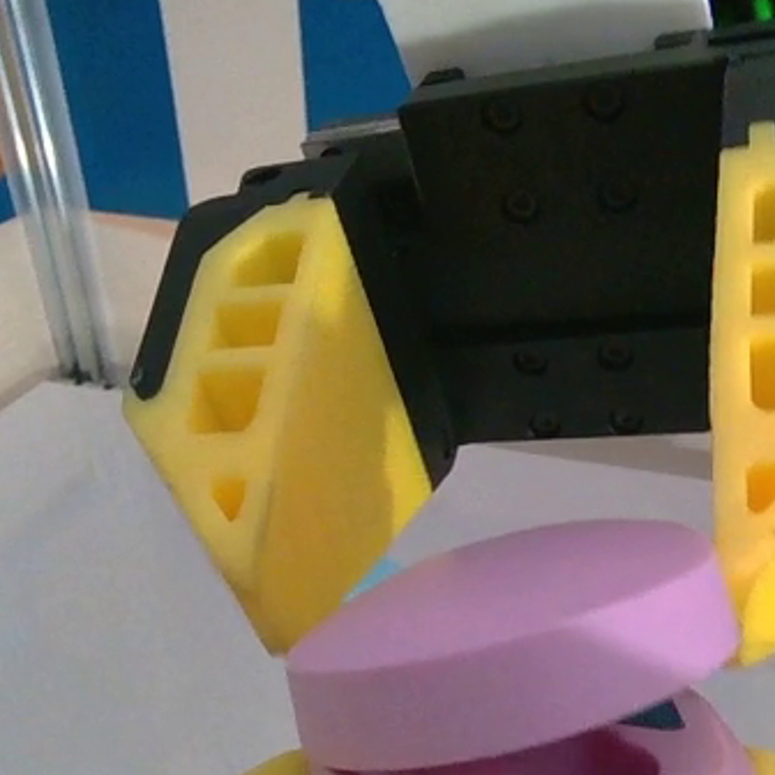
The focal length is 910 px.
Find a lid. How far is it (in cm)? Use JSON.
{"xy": [513, 633], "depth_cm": 6.2}
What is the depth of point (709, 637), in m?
0.070
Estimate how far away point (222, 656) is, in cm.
51.0
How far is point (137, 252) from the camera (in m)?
0.785
